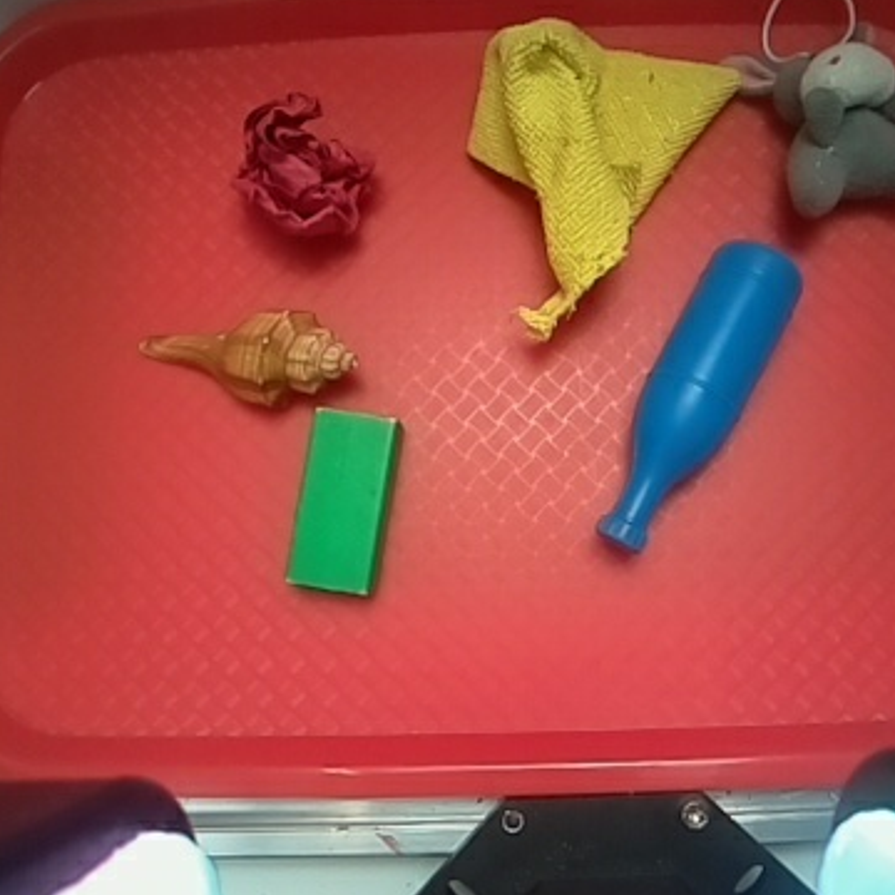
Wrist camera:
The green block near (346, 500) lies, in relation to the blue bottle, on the left side of it in the image.
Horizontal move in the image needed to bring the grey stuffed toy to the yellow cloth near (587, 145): left.
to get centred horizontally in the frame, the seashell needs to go right.
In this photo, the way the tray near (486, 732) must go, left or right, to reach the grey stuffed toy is right.
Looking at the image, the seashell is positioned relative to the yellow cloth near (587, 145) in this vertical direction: down.
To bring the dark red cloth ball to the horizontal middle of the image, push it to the right.
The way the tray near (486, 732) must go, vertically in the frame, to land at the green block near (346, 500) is up.
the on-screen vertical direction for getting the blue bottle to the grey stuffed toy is up
